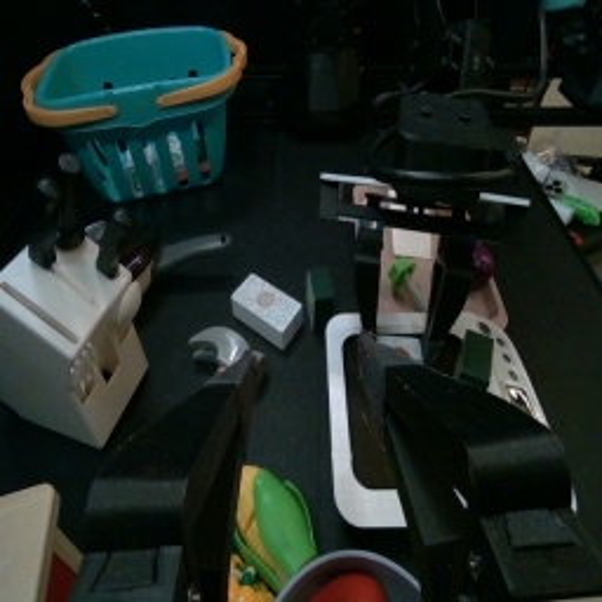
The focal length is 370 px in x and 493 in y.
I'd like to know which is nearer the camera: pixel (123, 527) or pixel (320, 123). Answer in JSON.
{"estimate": "pixel (123, 527)"}

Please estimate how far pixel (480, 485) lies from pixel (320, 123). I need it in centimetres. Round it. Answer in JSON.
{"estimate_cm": 60}

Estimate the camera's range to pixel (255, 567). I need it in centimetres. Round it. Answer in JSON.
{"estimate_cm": 25}

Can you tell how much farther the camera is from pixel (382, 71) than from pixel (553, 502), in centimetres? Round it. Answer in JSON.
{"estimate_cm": 63}

